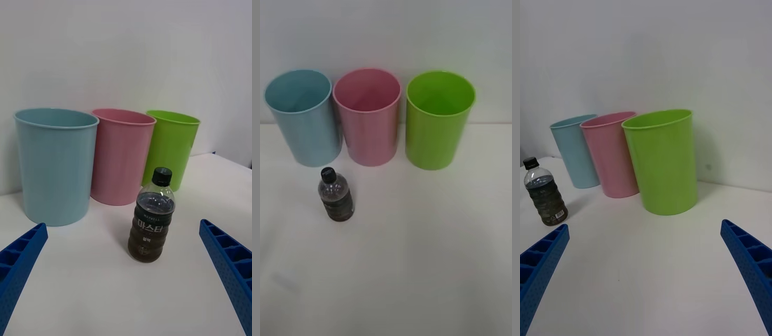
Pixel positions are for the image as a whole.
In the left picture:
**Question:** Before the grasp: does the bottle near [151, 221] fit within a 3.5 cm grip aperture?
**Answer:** No

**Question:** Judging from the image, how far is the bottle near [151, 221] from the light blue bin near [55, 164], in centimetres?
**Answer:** 20.4

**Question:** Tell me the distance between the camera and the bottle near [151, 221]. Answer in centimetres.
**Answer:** 34.6

